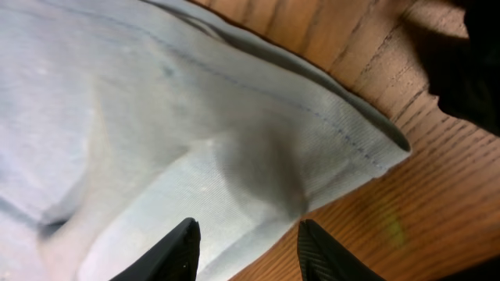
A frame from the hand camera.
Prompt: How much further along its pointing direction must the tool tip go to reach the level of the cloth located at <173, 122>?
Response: 27 mm

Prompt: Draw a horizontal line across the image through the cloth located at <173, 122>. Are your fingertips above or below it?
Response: Below

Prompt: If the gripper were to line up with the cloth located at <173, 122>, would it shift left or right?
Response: Left

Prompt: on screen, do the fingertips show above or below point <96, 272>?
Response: Above

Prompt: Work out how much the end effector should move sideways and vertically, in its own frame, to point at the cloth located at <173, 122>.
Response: 31 mm to the left, then 34 mm up

